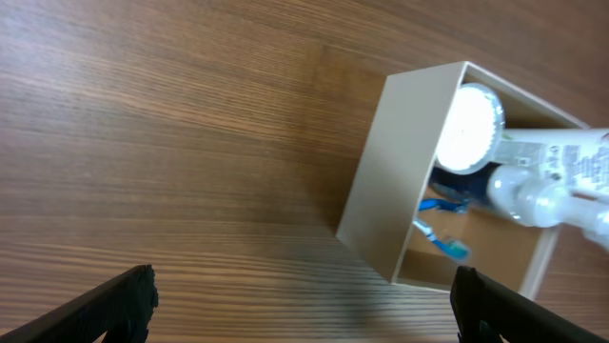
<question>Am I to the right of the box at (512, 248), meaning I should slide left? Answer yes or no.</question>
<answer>no</answer>
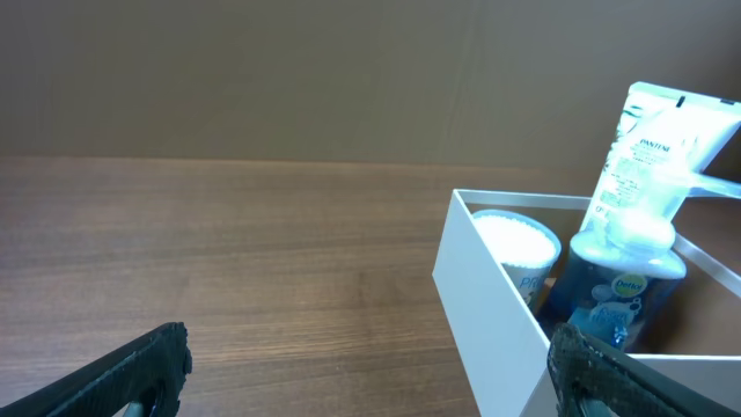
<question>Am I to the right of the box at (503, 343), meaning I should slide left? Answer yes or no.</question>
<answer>no</answer>
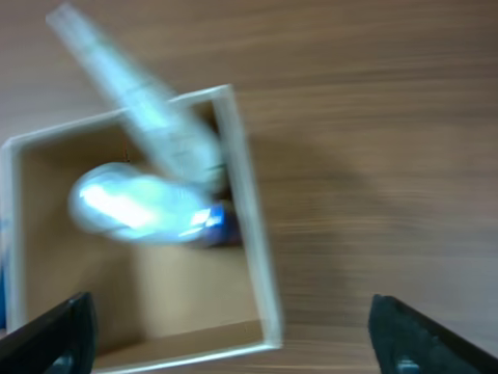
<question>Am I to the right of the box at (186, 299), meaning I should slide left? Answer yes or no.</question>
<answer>yes</answer>
